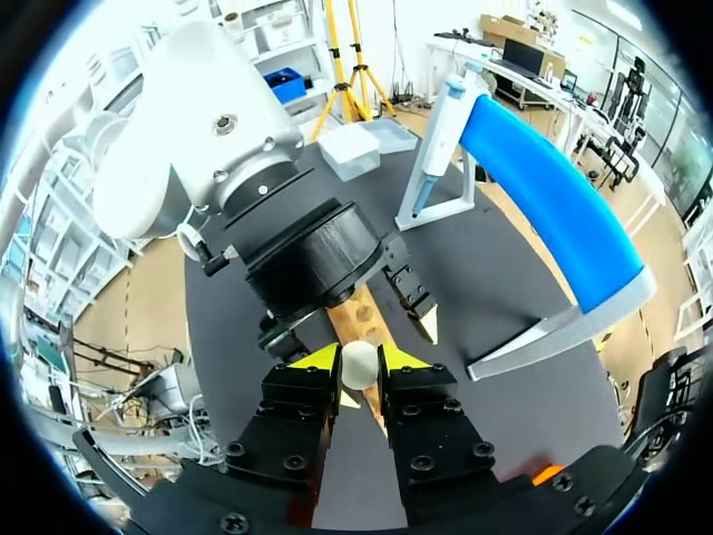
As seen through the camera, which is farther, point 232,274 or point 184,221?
point 232,274

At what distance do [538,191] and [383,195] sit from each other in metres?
0.345

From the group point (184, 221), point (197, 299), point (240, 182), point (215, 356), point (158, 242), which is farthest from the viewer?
point (158, 242)

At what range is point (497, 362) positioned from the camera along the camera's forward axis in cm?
23.0

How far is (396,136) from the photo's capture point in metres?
0.545

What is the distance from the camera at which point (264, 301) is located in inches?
3.83

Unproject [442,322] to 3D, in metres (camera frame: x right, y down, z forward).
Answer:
(0.125, 0.096, 0.335)

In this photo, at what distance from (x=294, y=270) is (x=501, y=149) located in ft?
0.698

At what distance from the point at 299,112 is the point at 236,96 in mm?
2065

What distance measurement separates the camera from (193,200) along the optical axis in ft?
0.399

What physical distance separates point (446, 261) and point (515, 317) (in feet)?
0.509

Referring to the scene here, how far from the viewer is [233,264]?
1.435 feet

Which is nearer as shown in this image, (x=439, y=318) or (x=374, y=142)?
(x=439, y=318)

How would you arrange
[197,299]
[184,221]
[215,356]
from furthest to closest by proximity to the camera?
[197,299] → [215,356] → [184,221]

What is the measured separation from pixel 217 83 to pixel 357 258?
146 mm

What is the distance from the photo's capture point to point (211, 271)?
0.143 m

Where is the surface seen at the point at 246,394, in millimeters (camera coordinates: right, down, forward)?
(-189, 223, 312)

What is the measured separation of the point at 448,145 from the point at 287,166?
0.176 metres

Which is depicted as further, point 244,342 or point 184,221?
point 244,342

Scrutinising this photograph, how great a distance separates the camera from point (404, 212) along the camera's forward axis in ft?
1.266

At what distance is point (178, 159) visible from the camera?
110 mm

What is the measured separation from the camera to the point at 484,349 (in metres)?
0.303

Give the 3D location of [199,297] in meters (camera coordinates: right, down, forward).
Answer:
(-0.341, 0.079, 0.411)
